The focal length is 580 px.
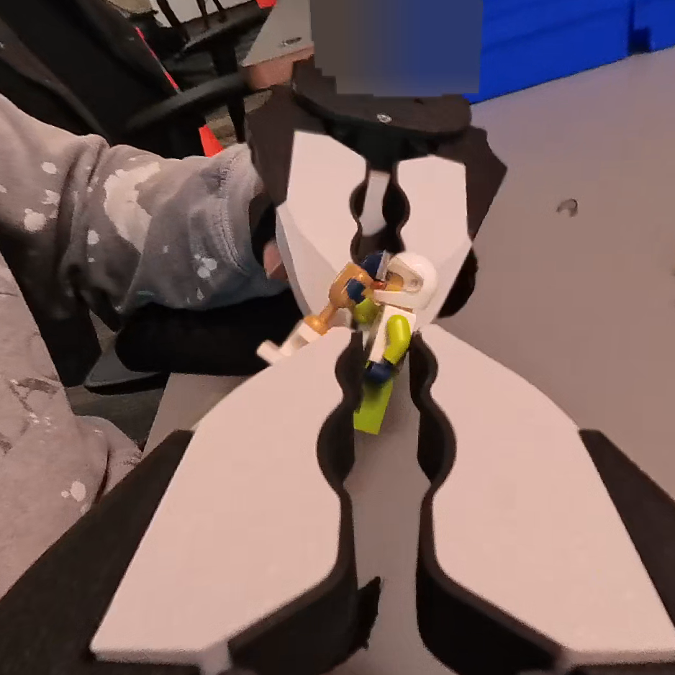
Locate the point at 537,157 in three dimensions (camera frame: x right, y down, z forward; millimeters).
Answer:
(174, -151, 489)

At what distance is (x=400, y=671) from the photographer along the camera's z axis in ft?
0.662

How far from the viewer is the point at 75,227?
0.420m

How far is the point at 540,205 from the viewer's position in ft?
1.395

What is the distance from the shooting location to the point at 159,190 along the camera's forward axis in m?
0.392

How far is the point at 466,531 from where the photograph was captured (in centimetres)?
7.5

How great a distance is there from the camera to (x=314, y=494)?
82 mm

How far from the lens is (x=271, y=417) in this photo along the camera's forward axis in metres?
0.099

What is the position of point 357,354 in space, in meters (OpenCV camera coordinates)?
(0.005, 0.004, 0.122)

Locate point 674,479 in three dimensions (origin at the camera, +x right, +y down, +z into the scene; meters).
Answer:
(0.140, 0.059, 0.223)

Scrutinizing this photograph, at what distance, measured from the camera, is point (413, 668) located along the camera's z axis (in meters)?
0.201

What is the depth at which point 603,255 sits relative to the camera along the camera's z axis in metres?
0.355
